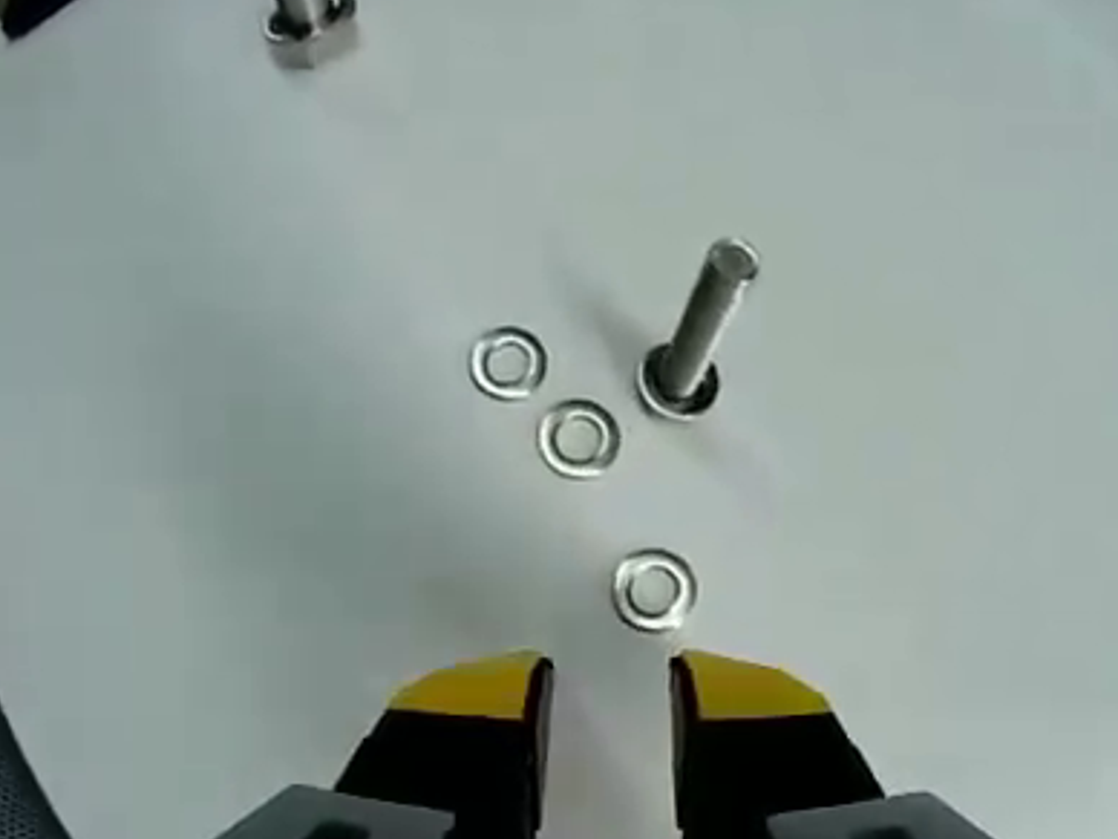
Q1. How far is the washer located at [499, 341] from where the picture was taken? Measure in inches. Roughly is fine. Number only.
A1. 6

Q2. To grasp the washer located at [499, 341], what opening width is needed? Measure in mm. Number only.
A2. 19

